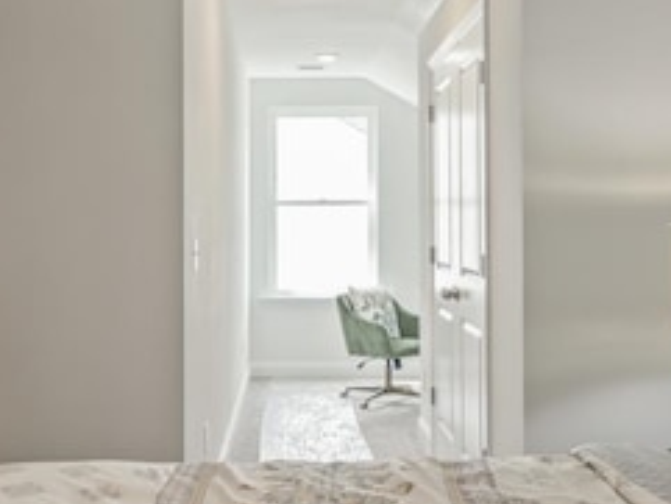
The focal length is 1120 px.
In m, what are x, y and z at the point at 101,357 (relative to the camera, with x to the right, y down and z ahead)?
(-0.75, 0.34, 3.55)

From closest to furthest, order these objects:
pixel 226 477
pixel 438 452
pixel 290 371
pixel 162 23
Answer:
pixel 226 477
pixel 162 23
pixel 438 452
pixel 290 371

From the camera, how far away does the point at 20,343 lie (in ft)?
11.6

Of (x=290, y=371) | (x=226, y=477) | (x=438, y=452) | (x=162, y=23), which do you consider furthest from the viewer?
(x=290, y=371)

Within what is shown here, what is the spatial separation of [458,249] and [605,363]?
151cm

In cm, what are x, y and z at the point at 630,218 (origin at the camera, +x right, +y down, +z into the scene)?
(95, -11, 370)

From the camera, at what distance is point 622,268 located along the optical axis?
12.1 ft

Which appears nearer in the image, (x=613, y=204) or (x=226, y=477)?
(x=226, y=477)

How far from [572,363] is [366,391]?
4385mm

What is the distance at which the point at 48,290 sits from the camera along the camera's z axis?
353 centimetres

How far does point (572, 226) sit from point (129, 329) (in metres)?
1.46

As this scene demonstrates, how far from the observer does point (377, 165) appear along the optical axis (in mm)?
8894

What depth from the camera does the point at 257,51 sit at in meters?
7.49

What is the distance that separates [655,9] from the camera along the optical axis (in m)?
3.71

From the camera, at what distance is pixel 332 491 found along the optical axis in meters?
2.20

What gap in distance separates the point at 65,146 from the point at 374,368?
18.4ft

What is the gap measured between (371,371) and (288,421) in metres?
2.01

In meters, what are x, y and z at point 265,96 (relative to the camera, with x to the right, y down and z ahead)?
(-0.56, -1.24, 8.90)

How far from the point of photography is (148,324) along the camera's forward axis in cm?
356

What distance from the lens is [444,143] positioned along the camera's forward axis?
220 inches

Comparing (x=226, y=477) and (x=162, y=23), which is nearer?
(x=226, y=477)

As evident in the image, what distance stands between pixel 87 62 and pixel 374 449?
3.22 metres

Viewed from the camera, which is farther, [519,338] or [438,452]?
[438,452]
